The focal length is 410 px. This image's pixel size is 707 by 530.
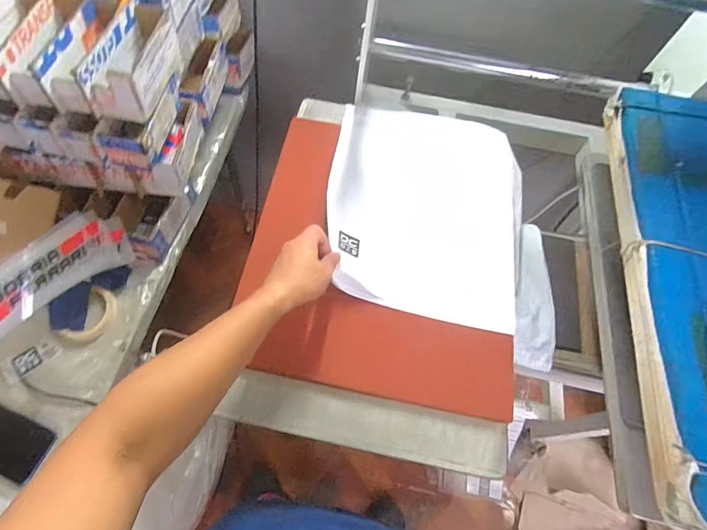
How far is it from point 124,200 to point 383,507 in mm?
1158

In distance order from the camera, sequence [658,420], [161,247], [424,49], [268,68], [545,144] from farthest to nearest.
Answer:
[545,144] → [268,68] → [424,49] → [161,247] → [658,420]

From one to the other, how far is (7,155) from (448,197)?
768mm

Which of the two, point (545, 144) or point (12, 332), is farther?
point (545, 144)

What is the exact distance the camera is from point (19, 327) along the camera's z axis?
2.175 ft

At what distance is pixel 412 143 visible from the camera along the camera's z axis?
794 millimetres

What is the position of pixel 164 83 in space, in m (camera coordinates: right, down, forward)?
(-0.291, -0.279, 0.603)

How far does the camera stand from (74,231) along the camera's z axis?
2.253ft

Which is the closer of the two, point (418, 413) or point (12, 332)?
point (418, 413)

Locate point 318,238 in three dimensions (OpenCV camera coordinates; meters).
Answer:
(-0.048, -0.035, 0.543)

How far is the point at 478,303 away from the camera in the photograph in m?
0.64

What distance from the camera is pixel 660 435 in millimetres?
479

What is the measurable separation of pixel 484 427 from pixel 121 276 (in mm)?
654

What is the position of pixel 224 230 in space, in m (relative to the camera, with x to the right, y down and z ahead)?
(-0.576, -0.155, 1.761)

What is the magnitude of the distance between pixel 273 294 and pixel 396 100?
744mm

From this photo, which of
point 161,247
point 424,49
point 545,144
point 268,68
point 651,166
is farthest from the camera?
point 545,144

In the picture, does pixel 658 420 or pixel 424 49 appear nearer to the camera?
pixel 658 420

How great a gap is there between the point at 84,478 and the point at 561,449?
151.8 centimetres

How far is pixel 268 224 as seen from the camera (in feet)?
2.12

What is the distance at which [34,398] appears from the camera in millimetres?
634

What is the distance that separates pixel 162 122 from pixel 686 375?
783 millimetres

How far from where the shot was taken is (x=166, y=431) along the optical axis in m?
0.35

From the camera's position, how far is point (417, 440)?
54.8cm
